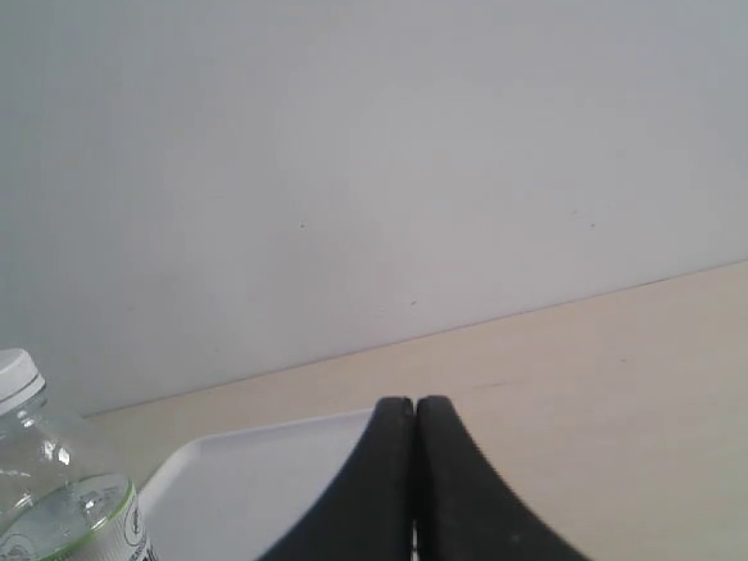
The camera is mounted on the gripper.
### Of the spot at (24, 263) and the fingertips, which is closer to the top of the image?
the spot at (24, 263)

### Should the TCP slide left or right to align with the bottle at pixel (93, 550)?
left

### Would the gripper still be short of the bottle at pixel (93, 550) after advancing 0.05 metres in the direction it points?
yes

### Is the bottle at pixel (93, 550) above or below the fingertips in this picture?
below

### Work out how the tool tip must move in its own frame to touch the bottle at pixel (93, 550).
left 0.140 metres, down 0.142 metres, forward 0.122 metres

